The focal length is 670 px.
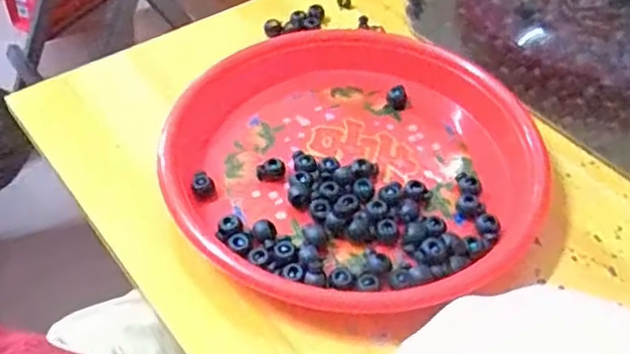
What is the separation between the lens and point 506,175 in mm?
457

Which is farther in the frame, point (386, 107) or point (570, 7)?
point (570, 7)

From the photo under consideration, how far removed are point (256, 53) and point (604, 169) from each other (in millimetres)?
274

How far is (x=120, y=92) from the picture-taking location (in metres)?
0.537

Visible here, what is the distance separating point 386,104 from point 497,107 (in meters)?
0.083

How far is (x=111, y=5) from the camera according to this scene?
144.0cm

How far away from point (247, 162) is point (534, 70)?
225mm

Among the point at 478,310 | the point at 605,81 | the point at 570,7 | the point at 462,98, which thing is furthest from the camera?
the point at 570,7

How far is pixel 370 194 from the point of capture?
1.457ft

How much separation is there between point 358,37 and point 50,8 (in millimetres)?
1061

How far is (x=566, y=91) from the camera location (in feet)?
1.585

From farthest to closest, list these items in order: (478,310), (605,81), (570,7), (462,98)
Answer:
(570,7), (462,98), (605,81), (478,310)

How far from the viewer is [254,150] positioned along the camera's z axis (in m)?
0.484

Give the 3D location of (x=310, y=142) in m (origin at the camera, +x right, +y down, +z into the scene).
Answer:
(-0.003, -0.025, 0.491)

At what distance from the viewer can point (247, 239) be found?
1.371 feet

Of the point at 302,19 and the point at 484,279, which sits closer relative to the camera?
the point at 484,279

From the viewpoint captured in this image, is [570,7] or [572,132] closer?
[572,132]

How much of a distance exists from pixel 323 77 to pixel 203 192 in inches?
5.86

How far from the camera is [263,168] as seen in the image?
462 mm

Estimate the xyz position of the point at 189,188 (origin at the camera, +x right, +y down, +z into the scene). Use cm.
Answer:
(-8.4, 0.8, 45.0)

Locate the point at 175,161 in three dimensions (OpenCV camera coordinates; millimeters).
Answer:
(-94, -11, 454)

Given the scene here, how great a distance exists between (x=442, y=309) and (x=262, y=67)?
24.6 centimetres

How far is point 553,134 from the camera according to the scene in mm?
506
